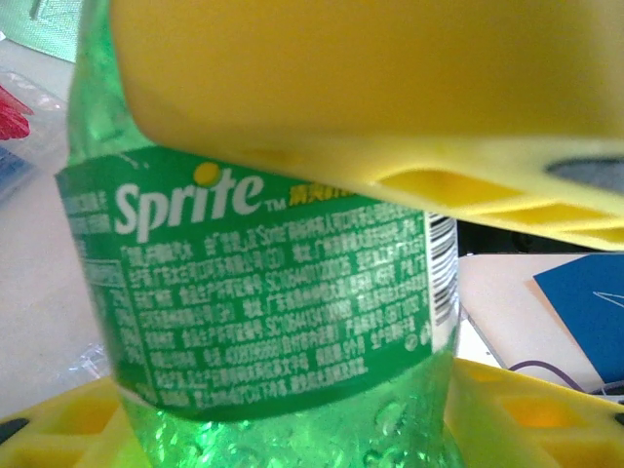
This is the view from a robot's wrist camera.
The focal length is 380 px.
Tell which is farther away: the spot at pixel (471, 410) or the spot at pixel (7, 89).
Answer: The spot at pixel (7, 89).
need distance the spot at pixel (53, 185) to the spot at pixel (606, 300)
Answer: Roughly 69.8 cm.
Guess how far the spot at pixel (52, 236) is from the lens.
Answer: Roughly 23.8 cm.
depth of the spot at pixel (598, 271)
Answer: Roughly 55.2 cm.
